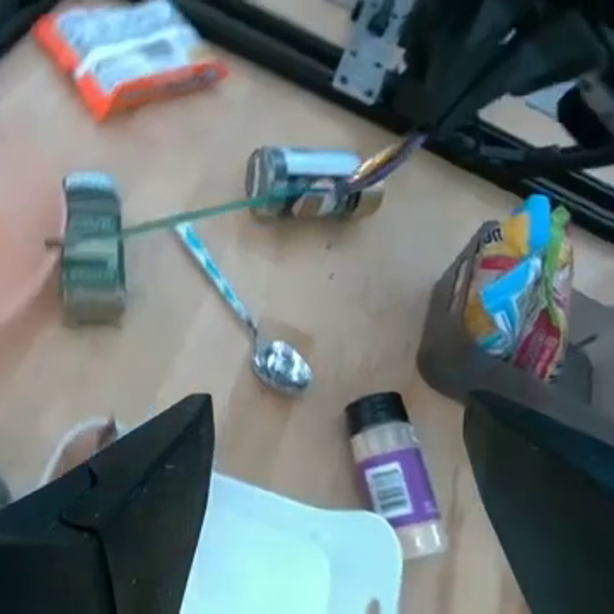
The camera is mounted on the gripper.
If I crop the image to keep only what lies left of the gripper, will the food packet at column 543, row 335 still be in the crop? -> No
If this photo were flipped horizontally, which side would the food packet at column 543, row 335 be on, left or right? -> Left
